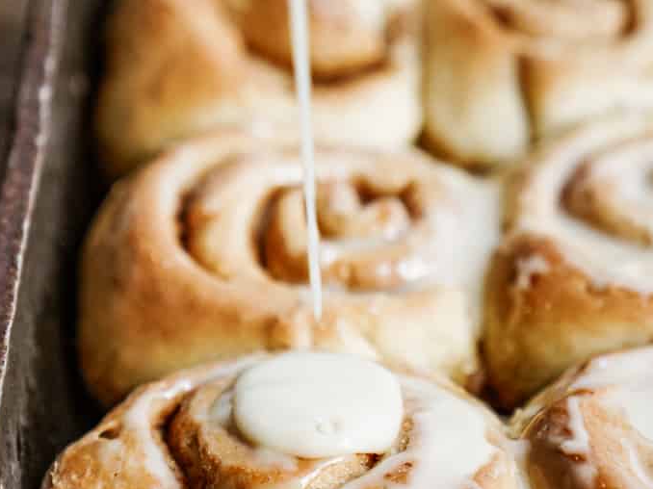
Q1. Compared with pixel x=117, y=110, is the stream of icing at x=303, y=91 closer to the camera?
A1. Yes.

Q2. How far back from the lens is the dollop of icing at x=319, y=404? [millimeters]
A2. About 415 mm.

Q3. What's the depth of pixel x=475, y=256 in this frame? [millimeters]
A3. About 486 mm.

Q4. Please report the distance between the lens and pixel x=146, y=298. [millimeters]
A4. About 466 mm.

Q5. How far is the stream of icing at x=303, y=91 to the dollop of icing at x=319, y=404? [millimeters]
A5. About 64 mm.

Q6. Taking depth into account, what's the distance between pixel x=117, y=110 and pixel x=612, y=459? [millimeters]
A6. About 173 mm.

Q7. What's the distance to pixel x=612, y=459 from the camera position? [millimeters]
A7. About 409 mm.

Q8. what's the real distance pixel x=146, y=298 to pixel x=475, y=256
[millimeters]
A8. About 71 mm.

